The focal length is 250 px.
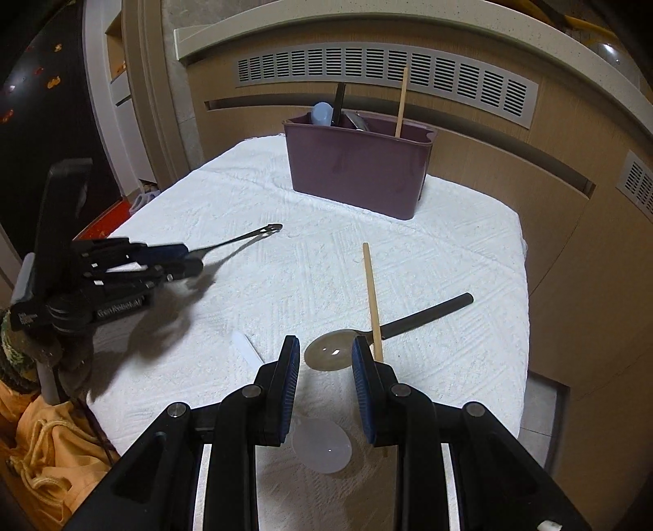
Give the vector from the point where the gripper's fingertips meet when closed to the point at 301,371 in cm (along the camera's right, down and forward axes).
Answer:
(-1.9, 3.5, 5.3)

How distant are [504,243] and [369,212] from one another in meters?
0.191

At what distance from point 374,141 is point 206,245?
230 mm

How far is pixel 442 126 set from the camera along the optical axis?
32.5 centimetres

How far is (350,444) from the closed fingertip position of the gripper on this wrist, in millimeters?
73

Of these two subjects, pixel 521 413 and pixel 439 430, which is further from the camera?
pixel 521 413

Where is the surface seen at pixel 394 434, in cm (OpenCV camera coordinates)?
(2.2, 4.9, 6.6)

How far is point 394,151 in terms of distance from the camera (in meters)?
0.242

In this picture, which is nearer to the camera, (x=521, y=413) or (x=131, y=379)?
(x=521, y=413)

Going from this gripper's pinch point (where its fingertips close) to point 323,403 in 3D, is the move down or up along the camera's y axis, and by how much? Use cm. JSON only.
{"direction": "down", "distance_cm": 5.4}

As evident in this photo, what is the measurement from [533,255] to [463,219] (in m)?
0.216

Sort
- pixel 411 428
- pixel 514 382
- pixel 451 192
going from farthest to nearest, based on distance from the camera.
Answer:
pixel 451 192 → pixel 514 382 → pixel 411 428

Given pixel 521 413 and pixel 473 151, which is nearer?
pixel 521 413

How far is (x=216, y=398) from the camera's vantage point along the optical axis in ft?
0.541

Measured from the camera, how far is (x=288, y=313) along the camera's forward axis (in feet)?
0.715

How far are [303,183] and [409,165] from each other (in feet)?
0.501

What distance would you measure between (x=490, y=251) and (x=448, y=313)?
124 millimetres

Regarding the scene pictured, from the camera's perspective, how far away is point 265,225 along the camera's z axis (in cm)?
30.1

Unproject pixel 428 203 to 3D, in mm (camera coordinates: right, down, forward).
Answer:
(147, -105, 328)

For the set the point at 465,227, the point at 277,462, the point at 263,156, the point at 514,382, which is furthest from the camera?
the point at 263,156

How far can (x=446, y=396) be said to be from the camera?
162 mm

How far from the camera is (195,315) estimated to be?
0.215m

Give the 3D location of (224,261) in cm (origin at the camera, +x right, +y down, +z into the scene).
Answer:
(-11.1, -1.7, 26.2)

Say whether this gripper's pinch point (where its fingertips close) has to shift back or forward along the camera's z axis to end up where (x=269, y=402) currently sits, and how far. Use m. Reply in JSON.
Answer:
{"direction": "back", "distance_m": 0.055}

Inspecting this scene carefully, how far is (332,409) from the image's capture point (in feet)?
0.532

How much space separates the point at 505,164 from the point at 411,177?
0.206 m

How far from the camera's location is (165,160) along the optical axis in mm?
557
